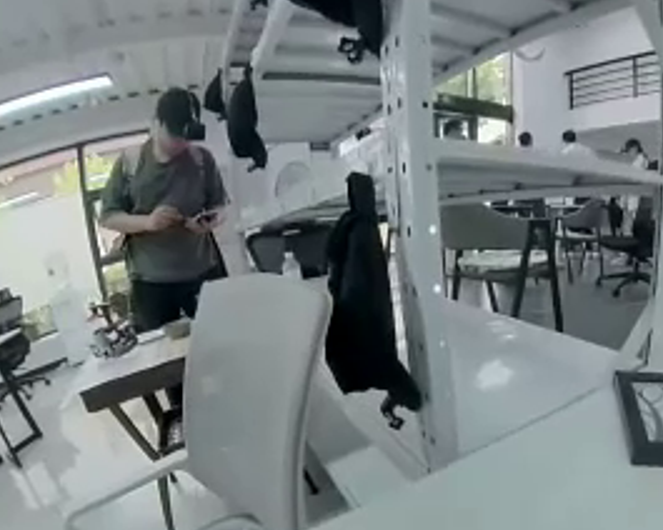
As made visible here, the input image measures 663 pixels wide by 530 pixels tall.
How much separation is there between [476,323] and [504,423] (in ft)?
1.957

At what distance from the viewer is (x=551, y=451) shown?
22.9 cm

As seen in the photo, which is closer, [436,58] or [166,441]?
[436,58]

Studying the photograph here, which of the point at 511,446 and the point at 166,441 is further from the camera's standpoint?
the point at 166,441

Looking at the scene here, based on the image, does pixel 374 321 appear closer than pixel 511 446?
No

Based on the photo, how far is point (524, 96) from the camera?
508.6cm

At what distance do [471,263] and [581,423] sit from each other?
1.352 m

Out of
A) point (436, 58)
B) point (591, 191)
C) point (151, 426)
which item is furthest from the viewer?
point (151, 426)

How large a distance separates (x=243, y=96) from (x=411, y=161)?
860 millimetres

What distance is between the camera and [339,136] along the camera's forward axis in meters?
2.216

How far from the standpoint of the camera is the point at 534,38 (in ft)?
2.865

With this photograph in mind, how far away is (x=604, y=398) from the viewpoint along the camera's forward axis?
27.9 cm

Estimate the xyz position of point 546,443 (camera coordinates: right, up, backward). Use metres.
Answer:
(0.165, -0.140, -0.240)

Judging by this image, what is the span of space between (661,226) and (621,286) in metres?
2.756

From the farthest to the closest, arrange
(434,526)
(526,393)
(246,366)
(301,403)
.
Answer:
(526,393)
(246,366)
(301,403)
(434,526)

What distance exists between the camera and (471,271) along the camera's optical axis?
154.3 centimetres

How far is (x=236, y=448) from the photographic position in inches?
18.70

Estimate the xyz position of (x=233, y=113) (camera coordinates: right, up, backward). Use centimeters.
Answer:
(-27.1, 39.9, -108.2)

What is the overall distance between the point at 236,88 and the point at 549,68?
577.8 cm

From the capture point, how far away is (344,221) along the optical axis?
16.79 inches

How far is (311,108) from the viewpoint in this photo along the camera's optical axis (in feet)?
5.334

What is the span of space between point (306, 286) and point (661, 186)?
57.9 centimetres

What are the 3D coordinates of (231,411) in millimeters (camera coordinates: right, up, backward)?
(-142, -184, -503)
